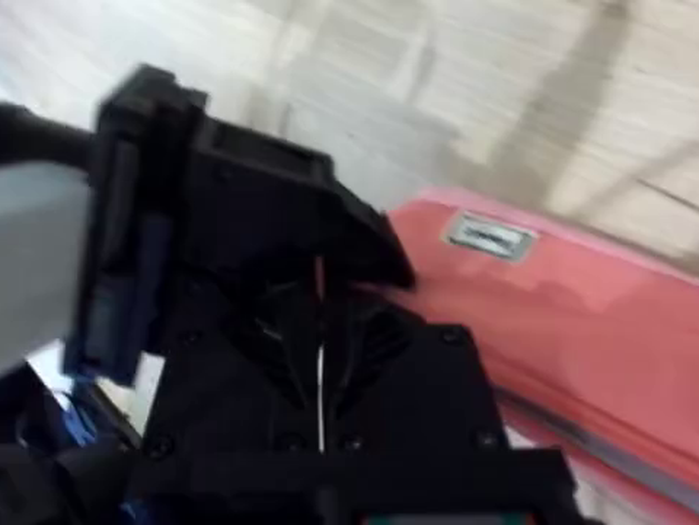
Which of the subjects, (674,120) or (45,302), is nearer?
(45,302)

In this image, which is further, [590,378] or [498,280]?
[498,280]

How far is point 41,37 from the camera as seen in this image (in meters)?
0.498

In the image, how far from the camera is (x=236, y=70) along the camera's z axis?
1.194 ft

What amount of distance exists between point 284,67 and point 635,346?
0.845ft

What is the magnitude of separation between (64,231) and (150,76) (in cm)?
6.2

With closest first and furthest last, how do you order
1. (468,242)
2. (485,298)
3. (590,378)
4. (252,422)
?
(252,422)
(590,378)
(485,298)
(468,242)

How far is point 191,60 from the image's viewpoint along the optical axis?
15.22 inches

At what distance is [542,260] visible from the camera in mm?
223

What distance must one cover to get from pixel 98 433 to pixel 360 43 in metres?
0.421

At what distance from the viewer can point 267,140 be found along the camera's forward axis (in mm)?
192

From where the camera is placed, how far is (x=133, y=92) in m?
0.157

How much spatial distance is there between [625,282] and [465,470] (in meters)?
0.136

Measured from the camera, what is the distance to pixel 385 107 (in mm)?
304

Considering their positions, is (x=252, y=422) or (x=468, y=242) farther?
(x=468, y=242)

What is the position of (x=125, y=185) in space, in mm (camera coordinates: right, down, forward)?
(-67, -23, 156)

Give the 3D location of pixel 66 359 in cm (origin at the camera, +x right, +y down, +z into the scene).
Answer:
(-10.0, 3.4, 18.3)

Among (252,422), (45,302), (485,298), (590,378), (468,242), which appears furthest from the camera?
(468,242)

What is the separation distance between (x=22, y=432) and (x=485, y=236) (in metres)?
0.571

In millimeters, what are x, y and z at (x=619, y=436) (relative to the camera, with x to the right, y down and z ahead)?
(82, 53, 169)

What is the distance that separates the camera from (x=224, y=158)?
0.165 metres

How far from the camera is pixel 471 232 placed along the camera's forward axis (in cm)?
24.0

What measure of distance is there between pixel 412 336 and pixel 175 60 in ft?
1.093
